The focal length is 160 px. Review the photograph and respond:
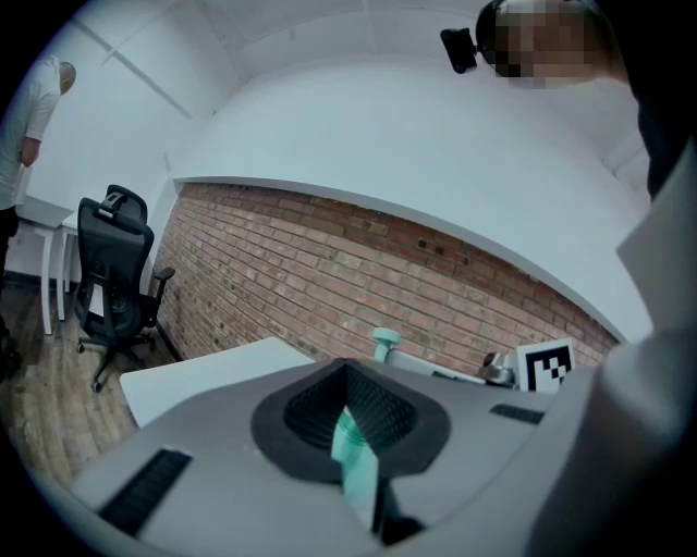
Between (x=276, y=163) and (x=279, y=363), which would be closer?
(x=279, y=363)

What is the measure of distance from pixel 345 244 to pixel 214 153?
1322 mm

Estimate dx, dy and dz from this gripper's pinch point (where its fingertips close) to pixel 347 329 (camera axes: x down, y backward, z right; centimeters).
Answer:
(15.0, -54.2, -0.2)

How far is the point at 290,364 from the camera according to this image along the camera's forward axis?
1.830 ft

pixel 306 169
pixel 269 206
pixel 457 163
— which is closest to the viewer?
pixel 457 163

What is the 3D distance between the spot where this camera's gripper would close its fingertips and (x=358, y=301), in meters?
0.551

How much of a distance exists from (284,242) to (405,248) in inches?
22.21

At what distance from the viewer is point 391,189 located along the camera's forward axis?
53.8 cm

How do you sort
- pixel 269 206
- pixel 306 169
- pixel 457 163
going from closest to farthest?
pixel 457 163, pixel 306 169, pixel 269 206

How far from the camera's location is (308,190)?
0.684m

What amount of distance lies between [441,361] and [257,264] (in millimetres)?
956

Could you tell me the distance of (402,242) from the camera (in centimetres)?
65.0

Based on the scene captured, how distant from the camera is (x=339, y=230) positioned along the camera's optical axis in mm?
717

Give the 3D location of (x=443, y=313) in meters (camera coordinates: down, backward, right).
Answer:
(0.135, -0.580, 0.379)

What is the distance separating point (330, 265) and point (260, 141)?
88.7 cm

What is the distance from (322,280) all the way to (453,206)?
0.582m

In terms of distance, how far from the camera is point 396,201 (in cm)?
52.8

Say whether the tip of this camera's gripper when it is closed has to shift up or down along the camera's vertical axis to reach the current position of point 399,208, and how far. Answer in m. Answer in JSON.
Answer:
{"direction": "up", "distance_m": 0.311}

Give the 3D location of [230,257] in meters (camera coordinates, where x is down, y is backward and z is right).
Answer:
(-0.131, -0.849, -0.684)

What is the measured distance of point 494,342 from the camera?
51.4 cm

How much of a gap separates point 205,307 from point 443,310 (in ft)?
4.296

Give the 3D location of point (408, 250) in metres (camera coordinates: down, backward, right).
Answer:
(-0.117, -0.640, 0.254)

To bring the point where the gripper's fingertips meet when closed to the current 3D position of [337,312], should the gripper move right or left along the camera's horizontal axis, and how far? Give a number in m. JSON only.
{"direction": "left", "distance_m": 0.047}

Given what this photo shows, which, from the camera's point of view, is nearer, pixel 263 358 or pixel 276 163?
pixel 263 358

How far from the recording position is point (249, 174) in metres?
0.715

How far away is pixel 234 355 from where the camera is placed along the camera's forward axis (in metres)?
0.459

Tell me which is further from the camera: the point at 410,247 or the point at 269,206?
the point at 269,206
